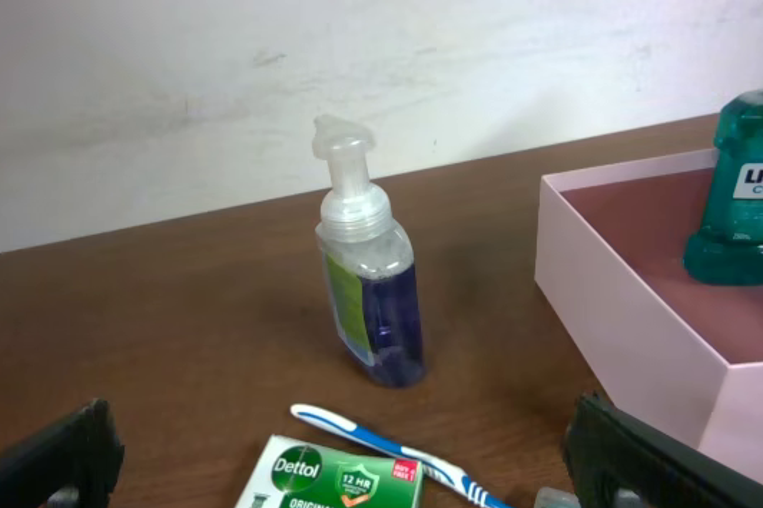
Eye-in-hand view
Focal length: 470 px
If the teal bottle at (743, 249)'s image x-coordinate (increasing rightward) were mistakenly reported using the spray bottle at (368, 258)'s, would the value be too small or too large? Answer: too small
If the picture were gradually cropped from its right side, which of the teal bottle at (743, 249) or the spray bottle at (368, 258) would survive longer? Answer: the spray bottle
